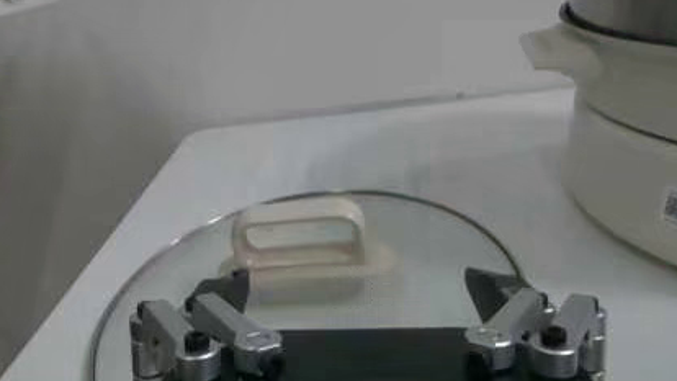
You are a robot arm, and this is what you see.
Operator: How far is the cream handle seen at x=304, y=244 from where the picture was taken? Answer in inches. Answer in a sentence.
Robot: The camera is separated from the cream handle seen at x=304, y=244 by 14.0 inches.
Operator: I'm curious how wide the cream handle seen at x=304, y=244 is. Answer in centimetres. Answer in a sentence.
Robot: Side to side, the width of the cream handle seen at x=304, y=244 is about 4.4 centimetres.
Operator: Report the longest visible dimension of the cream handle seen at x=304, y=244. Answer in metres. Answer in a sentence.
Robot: From one end to the other, the cream handle seen at x=304, y=244 is roughly 0.084 metres.
